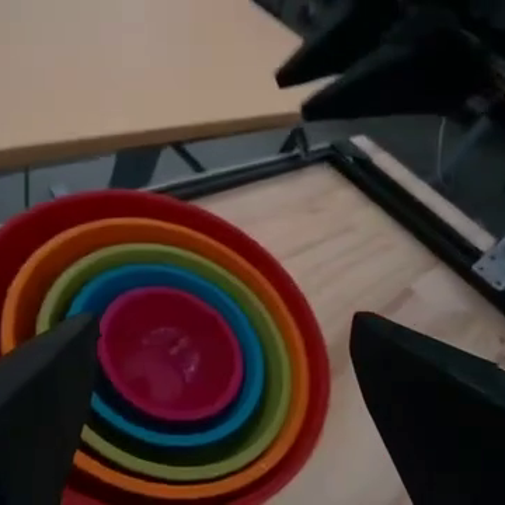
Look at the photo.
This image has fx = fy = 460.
Does the pink bowl seen at column 169, row 345 lie on the left-hand or right-hand side of the gripper?
A) left B) right
Answer: A)
What movement along the gripper's own three axes takes its tips to the green bowl seen at column 256, row 435?
A) left: 3cm, up: 16cm and forward: 15cm B) right: 3cm, up: 16cm and forward: 15cm C) right: 3cm, down: 16cm and forward: 15cm D) left: 3cm, down: 16cm and forward: 15cm
Answer: C)
If we only count the gripper's forward direction, how far is the blue bowl seen at column 128, row 278 from the fingertips?
A) 25cm B) 13cm C) 47cm
Answer: A)
As viewed from the wrist camera, by how much is the pink bowl seen at column 169, row 345 above or below the gripper's line?
A) up: 14cm B) down: 14cm
Answer: B)
